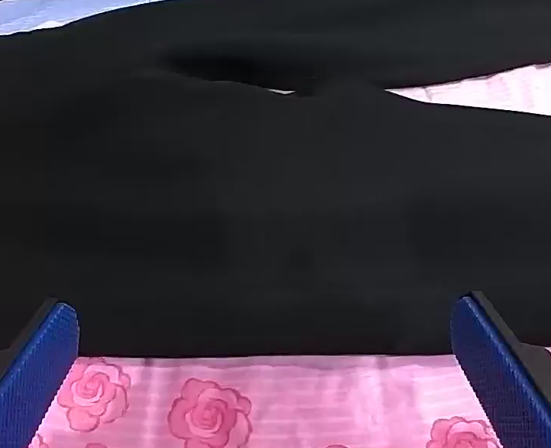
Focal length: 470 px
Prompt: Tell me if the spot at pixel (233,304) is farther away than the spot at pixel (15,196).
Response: no

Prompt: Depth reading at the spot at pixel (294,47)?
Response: About 10.7 in.

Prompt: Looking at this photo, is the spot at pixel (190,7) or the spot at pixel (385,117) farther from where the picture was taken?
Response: My answer is the spot at pixel (190,7).

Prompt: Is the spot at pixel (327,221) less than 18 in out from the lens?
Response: yes

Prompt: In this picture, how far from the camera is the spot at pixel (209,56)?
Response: I'd estimate 10.3 in.

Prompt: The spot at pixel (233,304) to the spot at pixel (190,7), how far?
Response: 10.7 in or so.

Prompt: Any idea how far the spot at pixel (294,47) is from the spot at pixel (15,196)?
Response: ~7.2 in

